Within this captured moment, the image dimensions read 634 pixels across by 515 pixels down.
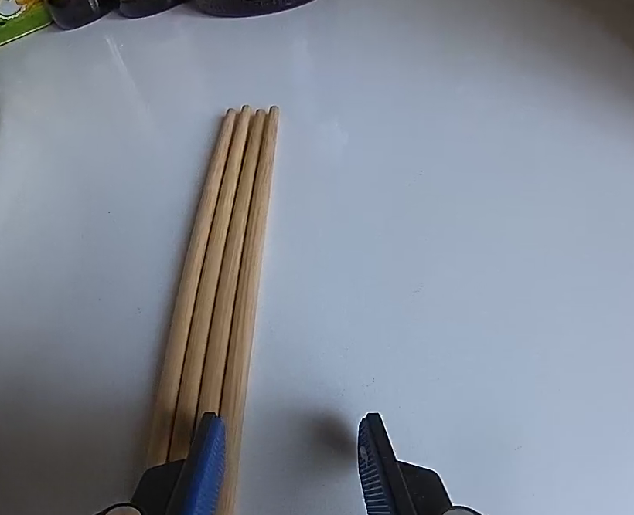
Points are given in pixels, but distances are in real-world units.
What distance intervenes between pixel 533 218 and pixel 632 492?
0.102m

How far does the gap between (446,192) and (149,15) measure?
27.0 centimetres

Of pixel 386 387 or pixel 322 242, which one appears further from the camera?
pixel 322 242

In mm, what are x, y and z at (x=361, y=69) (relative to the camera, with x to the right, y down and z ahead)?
(23, -97, 229)

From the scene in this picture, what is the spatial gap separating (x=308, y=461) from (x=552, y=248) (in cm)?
11.2

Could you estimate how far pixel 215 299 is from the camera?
0.154m

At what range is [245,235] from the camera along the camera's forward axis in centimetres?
16.8

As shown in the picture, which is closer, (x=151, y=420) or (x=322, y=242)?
(x=151, y=420)

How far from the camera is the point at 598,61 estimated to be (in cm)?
22.8

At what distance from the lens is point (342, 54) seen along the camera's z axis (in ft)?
0.786

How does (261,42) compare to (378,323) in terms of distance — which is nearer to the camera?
(378,323)

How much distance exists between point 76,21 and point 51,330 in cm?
29.6

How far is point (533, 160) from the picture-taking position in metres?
0.183

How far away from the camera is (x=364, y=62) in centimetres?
23.3

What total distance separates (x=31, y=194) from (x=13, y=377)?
100 mm

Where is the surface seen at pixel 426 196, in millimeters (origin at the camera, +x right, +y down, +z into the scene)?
(41, -23, 175)

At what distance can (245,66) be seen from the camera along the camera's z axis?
0.243 m

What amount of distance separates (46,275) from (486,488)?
18.0 cm

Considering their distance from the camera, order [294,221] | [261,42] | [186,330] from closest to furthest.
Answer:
[186,330], [294,221], [261,42]

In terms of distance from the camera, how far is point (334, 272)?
0.523 feet

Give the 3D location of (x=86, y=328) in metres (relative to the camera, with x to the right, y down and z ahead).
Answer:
(-0.084, 0.024, 0.157)

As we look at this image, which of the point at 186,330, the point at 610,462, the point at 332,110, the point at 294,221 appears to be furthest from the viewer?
the point at 332,110

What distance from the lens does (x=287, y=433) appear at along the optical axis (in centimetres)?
12.9
